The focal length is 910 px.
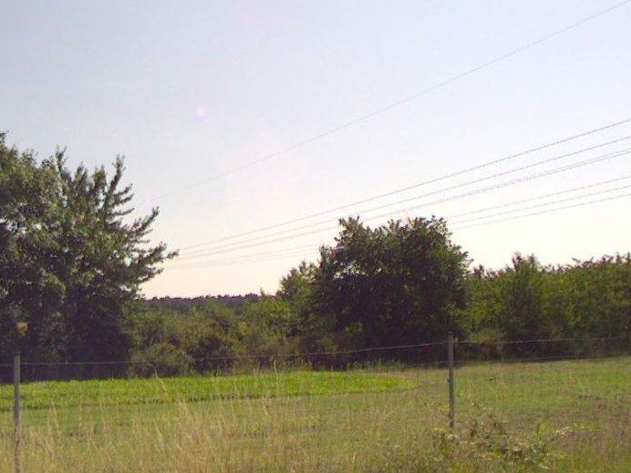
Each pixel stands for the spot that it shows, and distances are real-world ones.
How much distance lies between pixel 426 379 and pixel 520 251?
20.5 m

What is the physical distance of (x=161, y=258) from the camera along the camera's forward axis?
3659cm

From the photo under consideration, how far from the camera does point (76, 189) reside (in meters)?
35.4

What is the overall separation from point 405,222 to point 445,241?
2.41 m

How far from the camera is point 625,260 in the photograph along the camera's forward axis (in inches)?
2177

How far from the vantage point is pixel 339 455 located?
16807 mm

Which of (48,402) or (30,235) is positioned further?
(30,235)

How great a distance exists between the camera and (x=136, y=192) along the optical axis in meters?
36.4

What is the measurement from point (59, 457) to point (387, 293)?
31.5 m

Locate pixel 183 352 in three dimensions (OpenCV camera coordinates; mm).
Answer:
(-5208, 4457, 36141)

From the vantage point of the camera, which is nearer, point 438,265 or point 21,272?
point 21,272

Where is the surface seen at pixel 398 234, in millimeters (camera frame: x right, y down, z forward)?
(3878, -66, 47222)

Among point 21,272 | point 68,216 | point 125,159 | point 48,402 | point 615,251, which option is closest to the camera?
point 48,402

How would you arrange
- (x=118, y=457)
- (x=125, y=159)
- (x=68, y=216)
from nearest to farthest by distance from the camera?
1. (x=118, y=457)
2. (x=68, y=216)
3. (x=125, y=159)

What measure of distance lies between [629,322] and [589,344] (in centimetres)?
700

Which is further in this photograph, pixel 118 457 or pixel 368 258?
pixel 368 258

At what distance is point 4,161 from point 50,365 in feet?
23.7

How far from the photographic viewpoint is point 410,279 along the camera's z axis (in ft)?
155

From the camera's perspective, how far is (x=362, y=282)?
153 ft

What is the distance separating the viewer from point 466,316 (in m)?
48.0

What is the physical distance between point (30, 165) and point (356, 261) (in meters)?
20.0

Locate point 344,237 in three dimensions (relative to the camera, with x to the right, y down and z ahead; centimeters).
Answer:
(132, 6, 4867)

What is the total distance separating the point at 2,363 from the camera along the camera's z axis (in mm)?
29585
